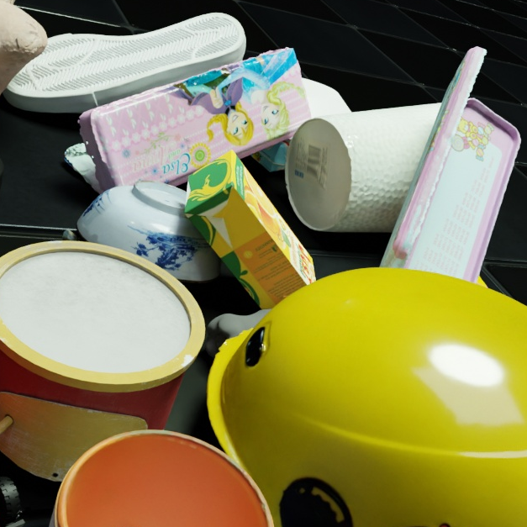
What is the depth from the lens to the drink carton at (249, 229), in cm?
57.4
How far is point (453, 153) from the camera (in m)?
0.62
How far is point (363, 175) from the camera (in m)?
0.68
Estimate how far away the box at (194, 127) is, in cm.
70.6
